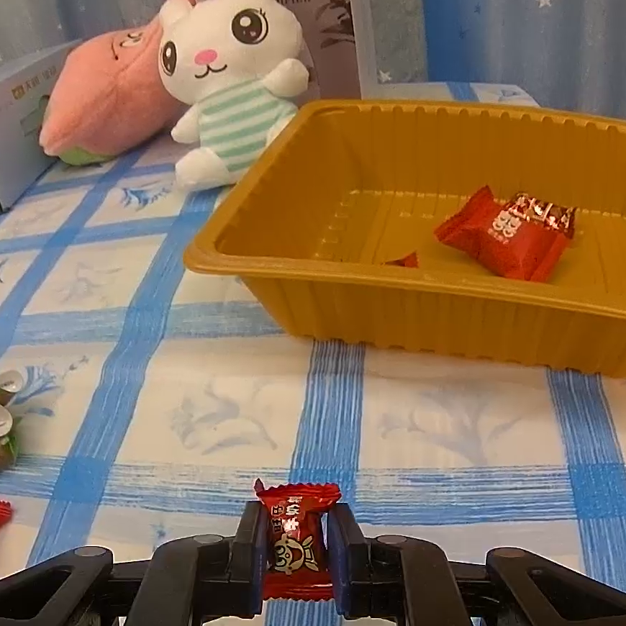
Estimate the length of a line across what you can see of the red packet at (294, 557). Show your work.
Physical size ≈ 2.9 cm
Endpoints: (293, 599), (298, 484)
Apparent size = √((298 − 293)² + (599 − 484)²) = 115 px
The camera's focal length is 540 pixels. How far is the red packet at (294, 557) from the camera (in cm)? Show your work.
Depth = focal length × physical size ÷ apparent size = 540 × 2.9 ÷ 115 = 13.6 cm
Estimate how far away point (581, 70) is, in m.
0.483
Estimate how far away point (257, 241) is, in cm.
27.4
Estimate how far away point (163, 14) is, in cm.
37.4
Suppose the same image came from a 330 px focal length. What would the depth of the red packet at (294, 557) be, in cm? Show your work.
Depth = focal length × physical size ÷ apparent size = 330 × 2.9 ÷ 115 = 8.3 cm
